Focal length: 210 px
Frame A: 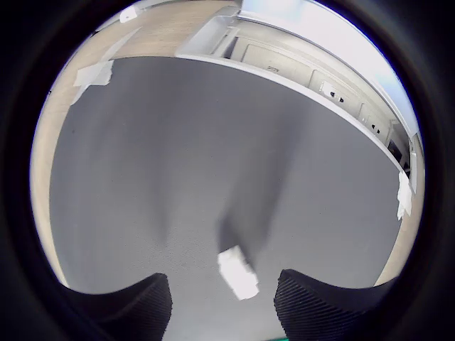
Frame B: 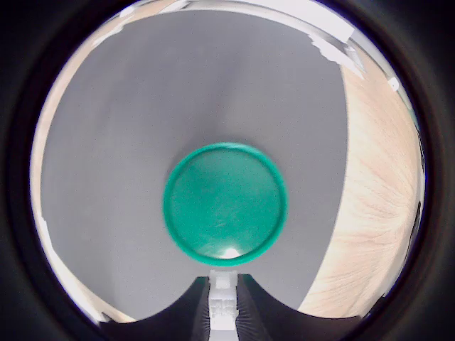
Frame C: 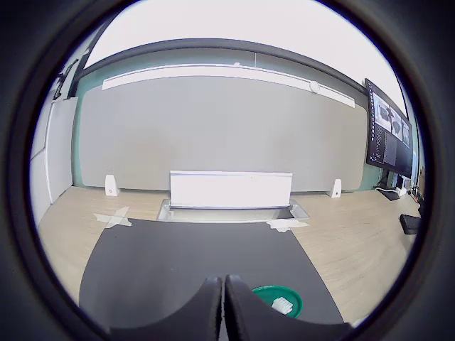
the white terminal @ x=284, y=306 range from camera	18.0 centimeters.
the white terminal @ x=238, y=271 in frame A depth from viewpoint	8.5 centimeters.
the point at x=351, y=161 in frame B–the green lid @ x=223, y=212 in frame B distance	12.5 centimeters.
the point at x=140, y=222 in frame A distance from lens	10.6 centimeters.
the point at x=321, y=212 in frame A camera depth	10.8 centimeters.
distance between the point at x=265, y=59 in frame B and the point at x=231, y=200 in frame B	13.0 centimeters.
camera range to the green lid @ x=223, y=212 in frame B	13.7 centimeters.
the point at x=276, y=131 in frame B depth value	14.7 centimeters.
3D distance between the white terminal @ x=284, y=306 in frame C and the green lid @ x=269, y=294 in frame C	4.2 centimeters.
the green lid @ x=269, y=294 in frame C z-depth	22.0 centimeters.
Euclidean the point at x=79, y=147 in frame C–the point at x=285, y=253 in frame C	61.3 centimeters.
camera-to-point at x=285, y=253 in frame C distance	31.6 centimeters.
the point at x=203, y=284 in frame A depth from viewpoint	10.3 centimeters.
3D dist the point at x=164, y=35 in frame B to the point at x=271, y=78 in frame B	13.1 centimeters.
